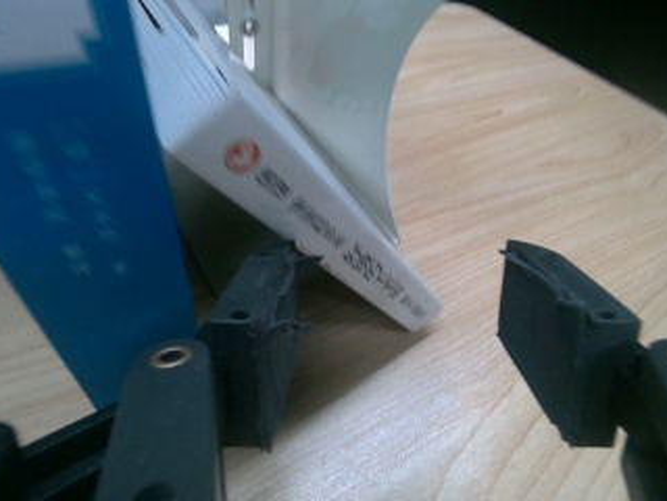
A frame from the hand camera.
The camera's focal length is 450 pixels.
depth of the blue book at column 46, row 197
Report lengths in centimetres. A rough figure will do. about 7 centimetres
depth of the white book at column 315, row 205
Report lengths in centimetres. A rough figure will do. about 9 centimetres
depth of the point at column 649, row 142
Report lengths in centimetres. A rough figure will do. about 31 centimetres
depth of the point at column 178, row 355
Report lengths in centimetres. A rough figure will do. about 7 centimetres
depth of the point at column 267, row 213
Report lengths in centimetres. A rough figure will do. about 9 centimetres
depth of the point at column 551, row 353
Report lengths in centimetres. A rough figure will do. about 8 centimetres
